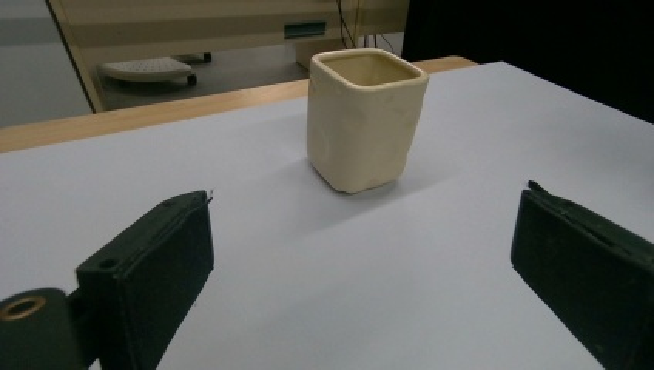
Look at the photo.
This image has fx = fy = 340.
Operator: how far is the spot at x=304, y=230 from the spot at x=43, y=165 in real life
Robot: 10.1 inches.
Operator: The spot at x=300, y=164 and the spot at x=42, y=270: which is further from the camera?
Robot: The spot at x=300, y=164.
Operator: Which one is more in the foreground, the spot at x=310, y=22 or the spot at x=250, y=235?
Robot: The spot at x=250, y=235.
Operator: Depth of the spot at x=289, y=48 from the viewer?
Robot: 93.0 inches.
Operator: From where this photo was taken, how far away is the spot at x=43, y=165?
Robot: 12.2 inches.
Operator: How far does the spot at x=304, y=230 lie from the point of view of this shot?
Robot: 10.8 inches.
